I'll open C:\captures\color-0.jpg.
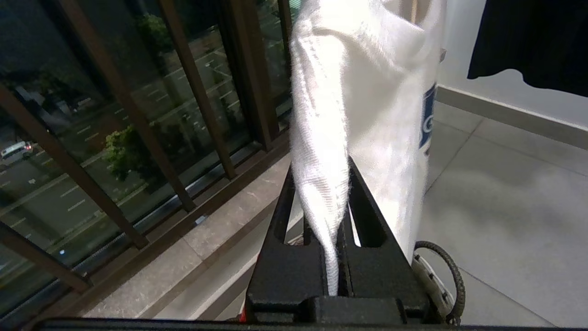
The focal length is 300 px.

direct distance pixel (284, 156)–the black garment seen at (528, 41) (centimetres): 59.8
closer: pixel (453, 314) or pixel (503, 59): pixel (453, 314)
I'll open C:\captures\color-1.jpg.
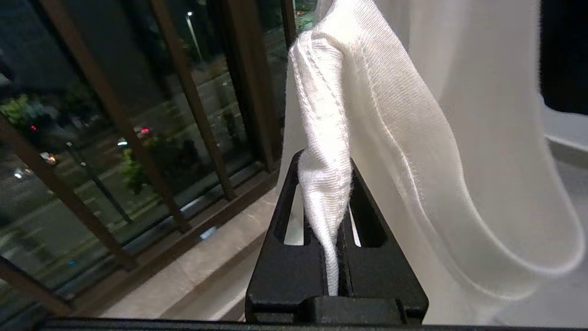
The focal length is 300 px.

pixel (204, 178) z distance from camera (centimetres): 72.1
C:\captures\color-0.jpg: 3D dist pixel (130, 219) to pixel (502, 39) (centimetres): 85.2
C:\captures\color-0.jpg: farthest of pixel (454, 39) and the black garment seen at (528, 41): pixel (454, 39)
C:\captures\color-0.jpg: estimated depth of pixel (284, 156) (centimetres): 86.0
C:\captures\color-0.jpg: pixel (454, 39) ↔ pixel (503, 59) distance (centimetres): 66.3
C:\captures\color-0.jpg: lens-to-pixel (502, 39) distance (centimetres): 57.1
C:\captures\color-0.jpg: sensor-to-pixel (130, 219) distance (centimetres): 66.3
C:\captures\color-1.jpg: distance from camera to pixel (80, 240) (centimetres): 58.4
